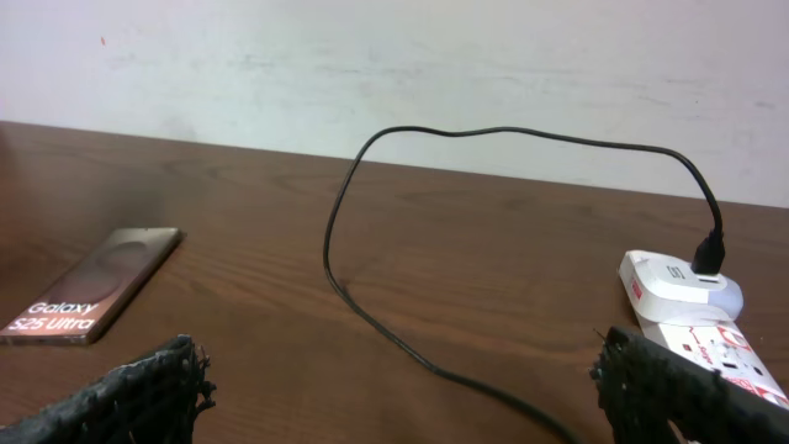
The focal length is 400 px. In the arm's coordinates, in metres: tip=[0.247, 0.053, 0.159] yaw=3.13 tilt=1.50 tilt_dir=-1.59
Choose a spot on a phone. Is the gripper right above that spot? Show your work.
Phone: pixel (69, 316)
Spot straight below the gripper: below the picture
Gap right in the picture ~ -0.264 m
Gap up in the picture ~ 0.181 m
Picture right, in the arm's axes = (cos(yaw), sin(yaw)) = (cos(3.13), sin(3.13)) = (-1.000, 0.012)
Picture up, in the arm's axes = (-sin(yaw), cos(yaw)) = (-0.012, -1.000)
Move = gap right * picture right + gap up * picture up = -0.264 * (-1.000, 0.012) + 0.181 * (-0.012, -1.000) = (0.262, -0.184) m
Goal = tip + move = (0.247, 0.053) + (0.262, -0.184) = (0.509, -0.131) m
Length of the move = sqrt(0.262**2 + (-0.184)**2) = 0.320 m
Lined up (within 0.02 m)? 0.320 >= 0.02, so no
